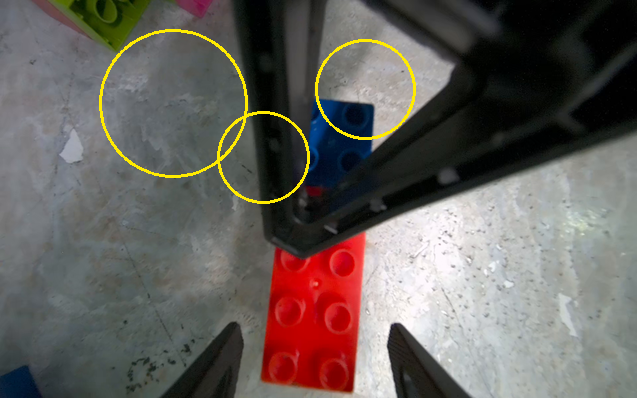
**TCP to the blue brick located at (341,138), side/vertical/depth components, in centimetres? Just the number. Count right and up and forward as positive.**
[+0.9, +7.1, +1.9]

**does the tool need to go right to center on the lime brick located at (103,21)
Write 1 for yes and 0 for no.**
0

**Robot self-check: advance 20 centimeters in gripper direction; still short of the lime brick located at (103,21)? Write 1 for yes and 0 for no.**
0

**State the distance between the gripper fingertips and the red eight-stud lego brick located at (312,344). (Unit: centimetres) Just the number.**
1.8

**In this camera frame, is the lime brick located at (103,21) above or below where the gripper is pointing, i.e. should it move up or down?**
up

